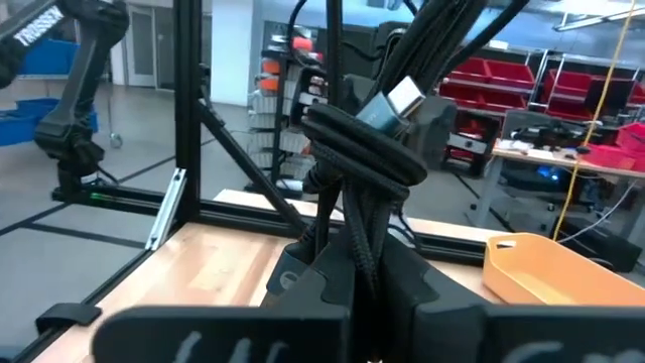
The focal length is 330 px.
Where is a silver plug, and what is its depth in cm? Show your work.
Position in the image: (404, 98)
Edges: (375, 129), (416, 88)
Span in pixels = √((416 − 375)² + (129 − 88)²) = 58 px
Real span ≈ 1.4 cm
Depth = focal length × real span / span in pixels = 330 × 1.4 / 58 = 8.0 cm
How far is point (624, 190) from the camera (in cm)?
283.5
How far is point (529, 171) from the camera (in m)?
2.98
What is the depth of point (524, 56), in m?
4.07
